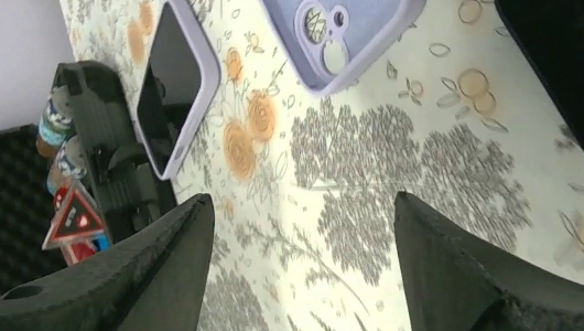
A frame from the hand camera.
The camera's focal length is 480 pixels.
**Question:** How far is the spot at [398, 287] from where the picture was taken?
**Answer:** Around 21.5 cm.

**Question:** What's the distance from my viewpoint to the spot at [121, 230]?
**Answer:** Around 44.2 cm.

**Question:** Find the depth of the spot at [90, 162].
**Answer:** Around 44.0 cm.

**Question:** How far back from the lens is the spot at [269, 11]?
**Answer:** Around 22.9 cm.

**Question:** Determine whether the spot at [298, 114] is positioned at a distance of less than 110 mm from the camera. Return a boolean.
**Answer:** False

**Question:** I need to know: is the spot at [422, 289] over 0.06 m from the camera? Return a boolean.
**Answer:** True

